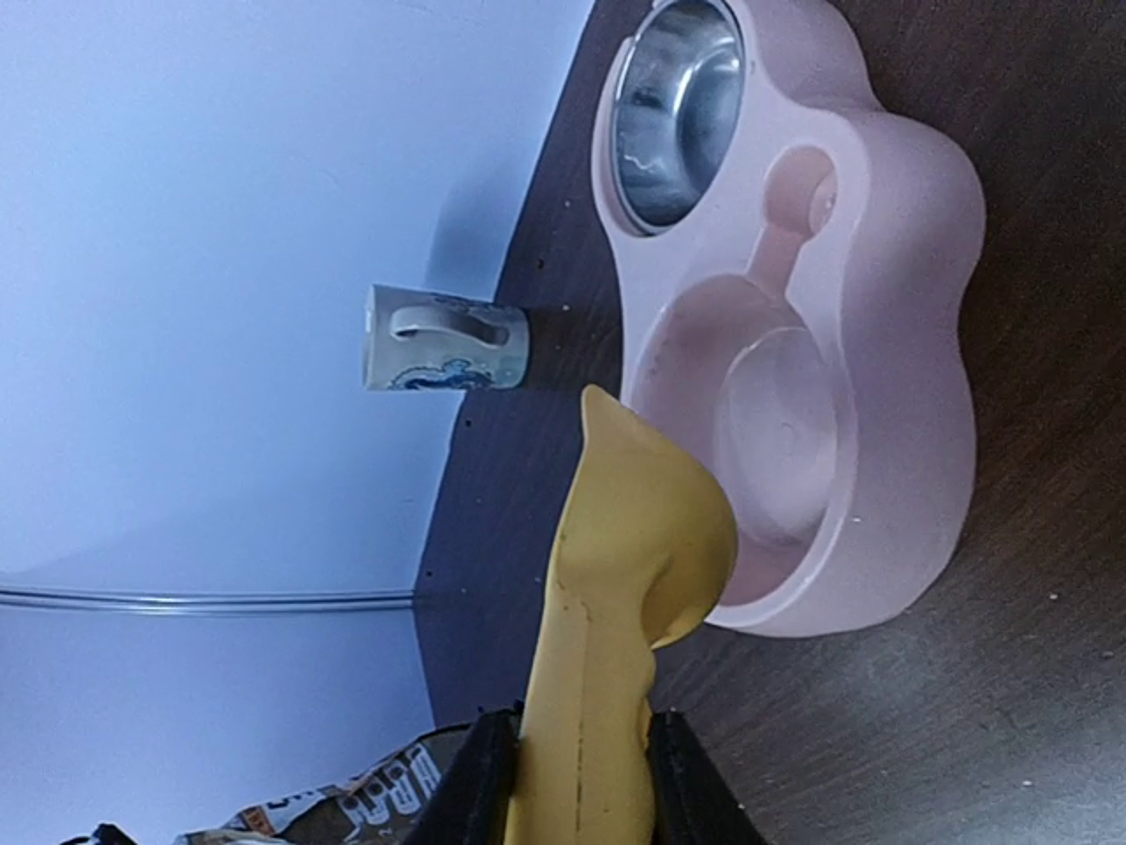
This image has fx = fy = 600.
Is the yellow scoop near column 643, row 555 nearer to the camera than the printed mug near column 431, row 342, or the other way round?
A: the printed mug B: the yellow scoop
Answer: B
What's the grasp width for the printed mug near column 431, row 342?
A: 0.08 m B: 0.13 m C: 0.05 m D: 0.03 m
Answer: A
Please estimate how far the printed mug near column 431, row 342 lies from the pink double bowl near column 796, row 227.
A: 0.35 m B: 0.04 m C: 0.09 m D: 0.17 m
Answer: A
